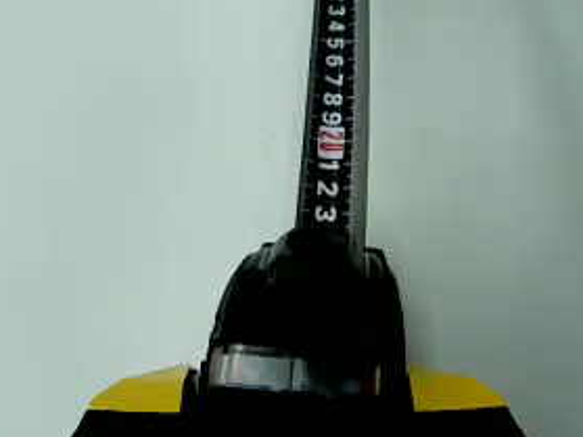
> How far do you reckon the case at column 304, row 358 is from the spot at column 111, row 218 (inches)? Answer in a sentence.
Going straight from the case at column 304, row 358 to the spot at column 111, row 218 covers 5.4 in.
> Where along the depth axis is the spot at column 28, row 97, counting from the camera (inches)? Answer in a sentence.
The distance from the camera to the spot at column 28, row 97 is 8.6 in.
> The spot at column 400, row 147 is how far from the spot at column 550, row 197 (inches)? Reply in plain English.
Straight-line distance, the spot at column 550, row 197 to the spot at column 400, row 147: 2.8 in.
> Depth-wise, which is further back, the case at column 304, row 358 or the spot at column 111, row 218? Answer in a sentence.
Between the case at column 304, row 358 and the spot at column 111, row 218, the object deeper in the scene is the spot at column 111, row 218.
